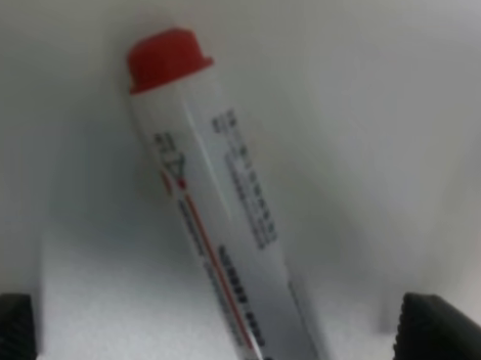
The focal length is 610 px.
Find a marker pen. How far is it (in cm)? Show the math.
Pixel: (221, 217)
Edges: (195, 256), (274, 222)
Apparent size = √((274 - 195)² + (256 - 222)²) = 86 px
Real size ≈ 1.6 cm
Depth = focal length · real size / apparent size = 610 · 1.6 / 86 = 11.3 cm
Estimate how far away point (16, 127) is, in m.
0.11
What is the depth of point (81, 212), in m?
0.12
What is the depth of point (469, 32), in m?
0.12
